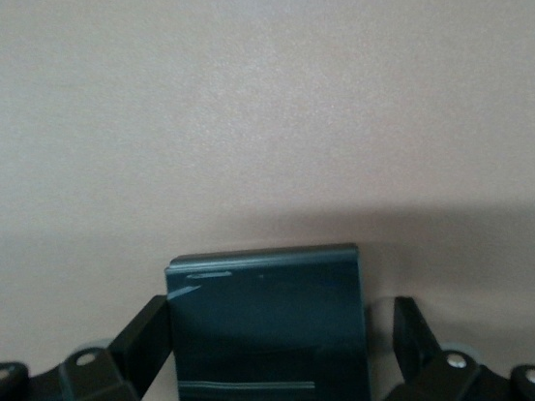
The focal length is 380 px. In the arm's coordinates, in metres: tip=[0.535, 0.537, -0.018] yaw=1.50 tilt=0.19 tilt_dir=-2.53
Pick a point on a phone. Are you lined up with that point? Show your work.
Phone: at (269, 322)
Going straight down, the gripper lands at: (287, 306)
Error right in the picture ≈ -0.001 m
Error up in the picture ≈ 0.005 m (as if seen from straight overhead; perspective puts the point's pixel below the landing spot)
Picture right, in the arm's axes = (cos(yaw), sin(yaw)) = (cos(1.50), sin(1.50)) = (0.071, 0.997)
Picture up, in the arm's axes = (-sin(yaw), cos(yaw)) = (-0.997, 0.071)
Move = error right * picture right + error up * picture up = -0.001 * (0.071, 0.997) + 0.005 * (-0.997, 0.071) = (-0.005, -0.001) m
Goal = tip + move = (0.535, 0.537) + (-0.005, -0.001) = (0.530, 0.536) m
Length of the move = sqrt((-0.005)^2 + (-0.001)^2) = 0.005 m
Lined up (within 0.02 m)? 0.005 < 0.02, so yes
